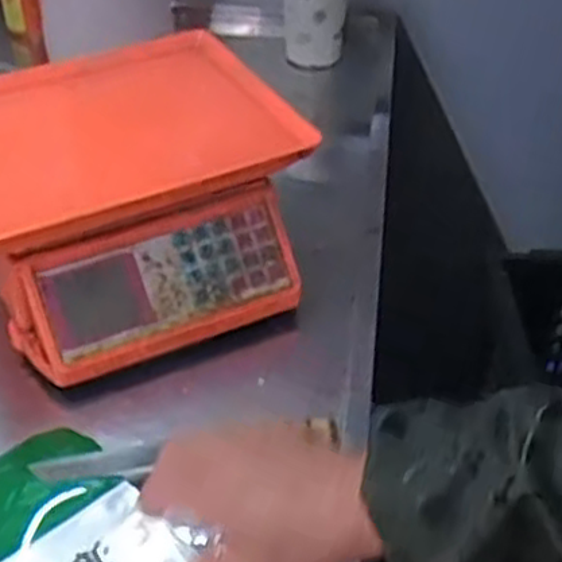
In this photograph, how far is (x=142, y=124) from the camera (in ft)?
2.68

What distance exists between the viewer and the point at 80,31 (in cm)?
105.5

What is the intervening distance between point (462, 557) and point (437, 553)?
0.01m

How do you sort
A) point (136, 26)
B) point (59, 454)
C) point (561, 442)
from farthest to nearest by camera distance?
point (136, 26) → point (59, 454) → point (561, 442)

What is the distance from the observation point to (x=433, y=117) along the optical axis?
1291 millimetres

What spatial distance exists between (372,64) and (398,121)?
0.10m

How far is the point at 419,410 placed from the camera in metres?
0.47

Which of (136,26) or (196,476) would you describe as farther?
(136,26)

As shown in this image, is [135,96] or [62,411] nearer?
[62,411]

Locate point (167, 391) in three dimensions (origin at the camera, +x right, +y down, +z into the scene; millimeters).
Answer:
(-87, 85, 698)

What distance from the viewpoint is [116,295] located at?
2.280 ft

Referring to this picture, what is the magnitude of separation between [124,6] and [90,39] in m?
0.06

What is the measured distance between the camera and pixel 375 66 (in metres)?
1.28

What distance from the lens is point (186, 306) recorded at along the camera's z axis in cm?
71.0

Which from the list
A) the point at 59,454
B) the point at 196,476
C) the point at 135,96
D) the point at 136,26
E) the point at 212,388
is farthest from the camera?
the point at 136,26

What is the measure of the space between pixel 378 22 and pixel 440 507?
0.92 metres

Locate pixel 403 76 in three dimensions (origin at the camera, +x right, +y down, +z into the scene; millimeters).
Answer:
(172, -288, 1257)

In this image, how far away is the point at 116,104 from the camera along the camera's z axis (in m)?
0.82

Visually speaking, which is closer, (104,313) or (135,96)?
(104,313)

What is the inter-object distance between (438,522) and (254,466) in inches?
4.39

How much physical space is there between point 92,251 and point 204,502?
0.879 feet

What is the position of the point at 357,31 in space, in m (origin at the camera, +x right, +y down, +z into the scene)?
(0.108, -0.350, 1.261)

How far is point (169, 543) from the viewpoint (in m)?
0.57
